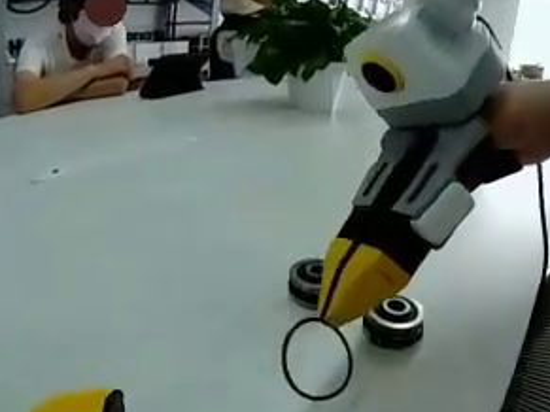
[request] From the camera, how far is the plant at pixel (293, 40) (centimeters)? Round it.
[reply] Around 88 cm.
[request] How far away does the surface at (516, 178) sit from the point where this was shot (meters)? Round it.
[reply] Around 0.59 m.
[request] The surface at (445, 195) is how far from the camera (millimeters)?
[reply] Around 179 mm.
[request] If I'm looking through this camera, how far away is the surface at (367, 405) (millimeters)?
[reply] Around 203 mm.
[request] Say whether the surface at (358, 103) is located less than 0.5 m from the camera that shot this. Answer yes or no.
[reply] No.
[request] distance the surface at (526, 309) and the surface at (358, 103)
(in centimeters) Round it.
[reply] Around 93 cm.
